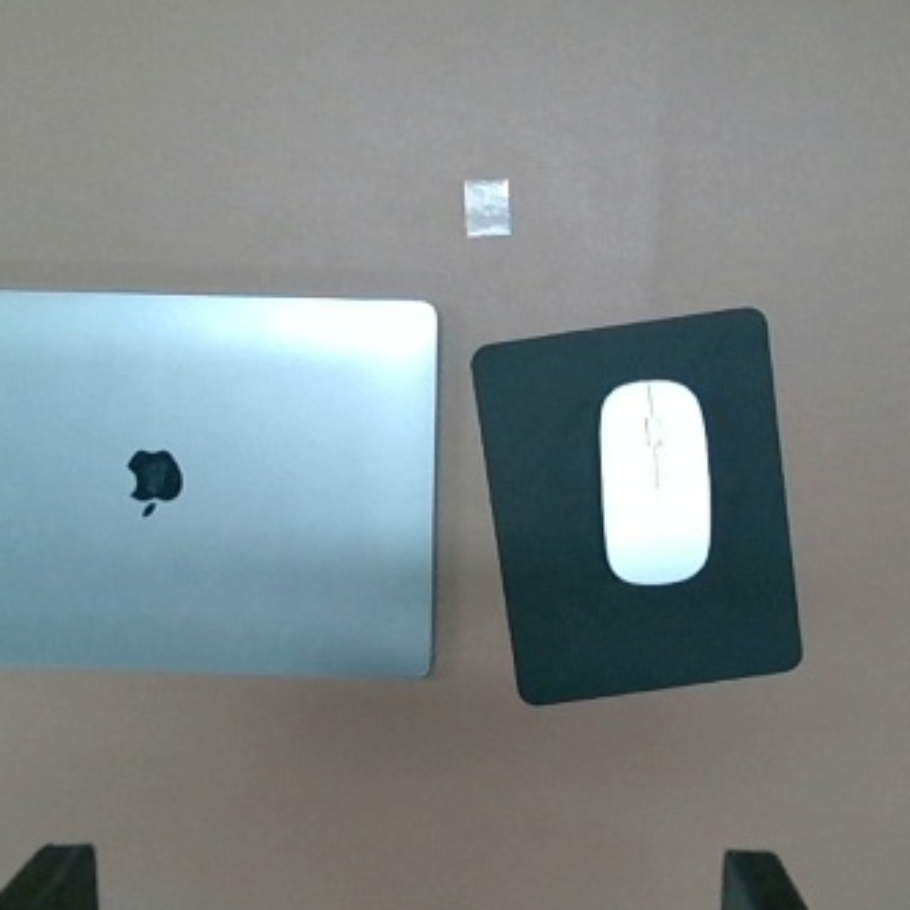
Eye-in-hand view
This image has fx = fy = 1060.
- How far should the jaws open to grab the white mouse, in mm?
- approx. 59 millimeters
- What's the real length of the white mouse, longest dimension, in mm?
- approx. 113 millimeters
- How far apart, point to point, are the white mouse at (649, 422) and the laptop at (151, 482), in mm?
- approx. 276 millimeters
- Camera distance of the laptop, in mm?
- approx. 584 millimeters
